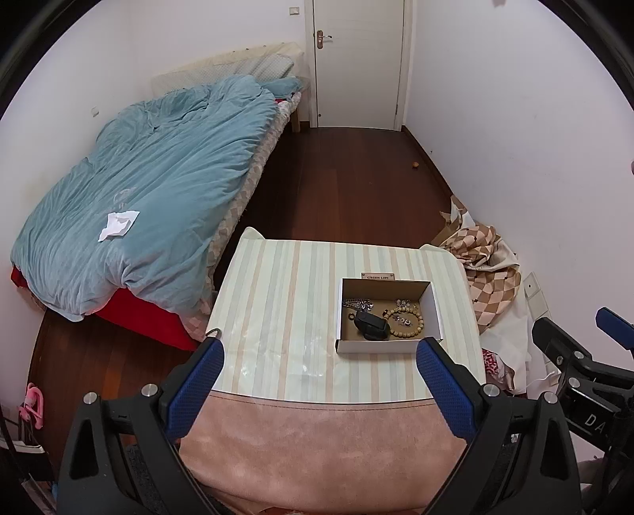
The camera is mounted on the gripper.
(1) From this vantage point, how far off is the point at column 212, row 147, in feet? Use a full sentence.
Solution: The depth of the point at column 212, row 147 is 2.3 feet.
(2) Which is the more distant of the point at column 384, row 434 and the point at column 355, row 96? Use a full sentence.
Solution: Of the point at column 384, row 434 and the point at column 355, row 96, the more remote from the camera is the point at column 355, row 96.
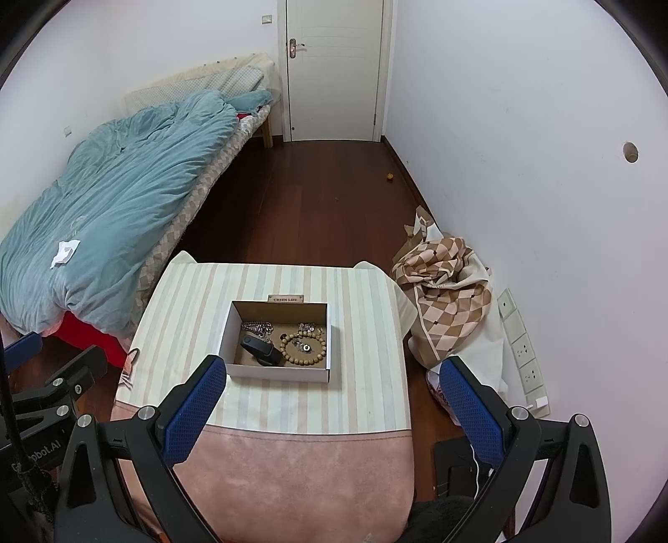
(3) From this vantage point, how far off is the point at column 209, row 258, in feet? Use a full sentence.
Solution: The depth of the point at column 209, row 258 is 4.0 feet.
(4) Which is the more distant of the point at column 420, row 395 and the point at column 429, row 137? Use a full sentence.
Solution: Of the point at column 420, row 395 and the point at column 429, row 137, the more remote from the camera is the point at column 429, row 137.
